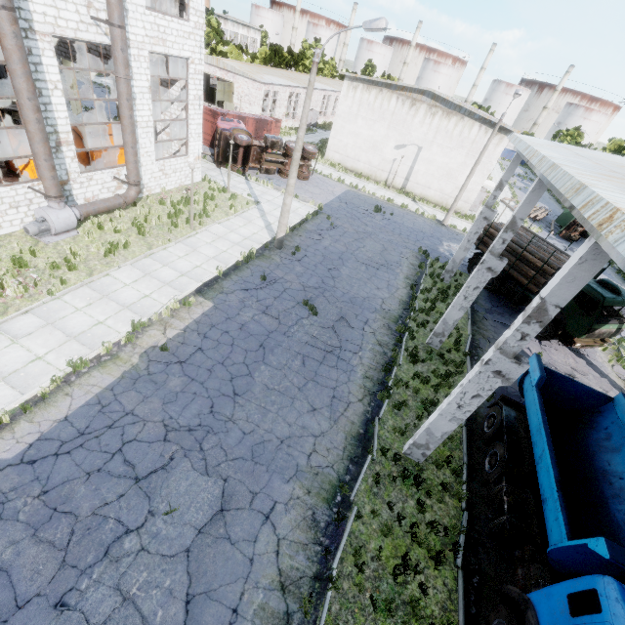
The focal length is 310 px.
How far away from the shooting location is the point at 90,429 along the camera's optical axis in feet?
26.9

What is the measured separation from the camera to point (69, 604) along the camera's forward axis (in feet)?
19.1

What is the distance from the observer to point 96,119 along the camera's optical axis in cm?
2673

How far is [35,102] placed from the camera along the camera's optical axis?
36.3 ft

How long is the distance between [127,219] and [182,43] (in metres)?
9.71

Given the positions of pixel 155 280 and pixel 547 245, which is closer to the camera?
pixel 155 280

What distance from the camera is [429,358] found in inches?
535

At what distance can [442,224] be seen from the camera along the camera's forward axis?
2827 cm

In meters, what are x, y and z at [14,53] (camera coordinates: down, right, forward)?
(-8.36, -9.61, 10.07)

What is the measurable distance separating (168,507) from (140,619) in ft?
6.21

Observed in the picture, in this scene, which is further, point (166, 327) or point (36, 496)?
point (166, 327)

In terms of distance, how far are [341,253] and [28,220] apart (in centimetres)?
1525

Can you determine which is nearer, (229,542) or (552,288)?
(552,288)

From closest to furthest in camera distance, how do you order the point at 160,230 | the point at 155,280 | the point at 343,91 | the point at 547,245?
the point at 155,280 → the point at 160,230 → the point at 547,245 → the point at 343,91

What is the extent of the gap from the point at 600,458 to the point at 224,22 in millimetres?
93138

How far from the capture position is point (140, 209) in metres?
16.7

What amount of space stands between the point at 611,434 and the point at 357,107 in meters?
32.8

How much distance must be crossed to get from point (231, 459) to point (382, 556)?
173 inches

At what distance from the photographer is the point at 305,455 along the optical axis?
9102 millimetres

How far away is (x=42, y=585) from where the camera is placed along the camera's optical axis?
5910 mm

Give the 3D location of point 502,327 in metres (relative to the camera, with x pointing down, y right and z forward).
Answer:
(0.84, 10.54, 17.34)

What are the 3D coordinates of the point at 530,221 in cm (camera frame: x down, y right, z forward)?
(-1112, 2658, 3806)

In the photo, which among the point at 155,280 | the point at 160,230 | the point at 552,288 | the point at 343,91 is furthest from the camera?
the point at 343,91
